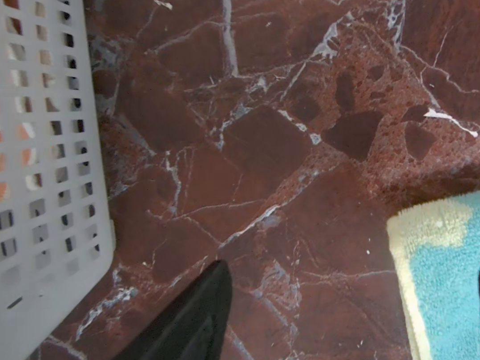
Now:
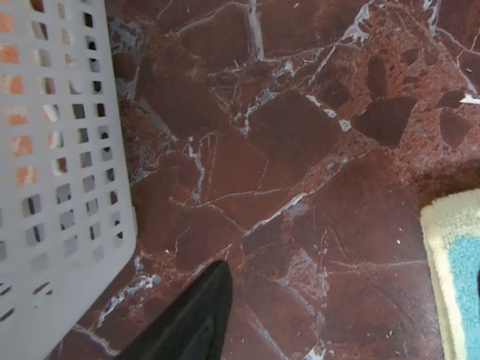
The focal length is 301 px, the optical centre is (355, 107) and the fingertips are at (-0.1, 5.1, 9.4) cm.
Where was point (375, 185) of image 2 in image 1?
[344, 197]
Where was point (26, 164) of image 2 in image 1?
[2, 180]
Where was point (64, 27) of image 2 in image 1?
[43, 48]
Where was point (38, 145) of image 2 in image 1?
[14, 162]
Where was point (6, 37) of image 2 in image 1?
out of view
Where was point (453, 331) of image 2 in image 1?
[417, 339]
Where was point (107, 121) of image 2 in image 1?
[86, 136]
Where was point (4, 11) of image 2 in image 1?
out of view
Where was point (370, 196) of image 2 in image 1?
[340, 207]
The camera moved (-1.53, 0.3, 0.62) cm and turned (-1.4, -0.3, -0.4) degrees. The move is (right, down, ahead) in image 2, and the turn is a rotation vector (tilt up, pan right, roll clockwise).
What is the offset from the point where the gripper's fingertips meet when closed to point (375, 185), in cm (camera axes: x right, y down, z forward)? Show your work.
Match in image 1: (344, 197)
Lens distortion: small
With the camera's turn undone = (344, 197) rotated by (1.4, 0.3, 0.4) degrees = (345, 189)
Shift in x = 345 − 375 = -30 px
Pixels from centre = 345 − 355 = -10 px
Depth = (focal length × move right − pixels from centre × move ahead) / shift = (301 × (-1.53) − (-10) × 0.62) / (-30) = (-460.53 − (-6.2)) / (-30) = -454.33 / (-30) = 15.1 cm
Right of the camera ≈ 1.0 cm
Down from the camera ≈ 3.7 cm
From the fingertips = (right, down, depth) − fingertips = (1.0, 3.7, 15.1) − (-0.1, 5.1, 9.4) = (1.1, -1.4, 5.7) cm
Is that point where the fingertips would close? no
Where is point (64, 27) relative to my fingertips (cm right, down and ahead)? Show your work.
Match in image 1: (43, 48)
Lens distortion: small
With the camera's turn undone = (43, 48) rotated by (1.4, 0.3, 0.4) degrees = (45, 38)
Shift in x = 45 − 64 = -19 px
Pixels from centre = 45 − 355 = -310 px
Depth = (focal length × move right − pixels from centre × move ahead) / shift = (301 × (-1.53) − (-310) × 0.62) / (-19) = (-460.53 − (-192.2)) / (-19) = -268.33 / (-19) = 14.1 cm
Right of the camera ≈ -13.7 cm
Down from the camera ≈ -3.6 cm
From the fingertips = (right, down, depth) − fingertips = (-13.7, -3.6, 14.1) − (-0.1, 5.1, 9.4) = (-13.6, -8.7, 4.7) cm
Is that point where the fingertips would close? no
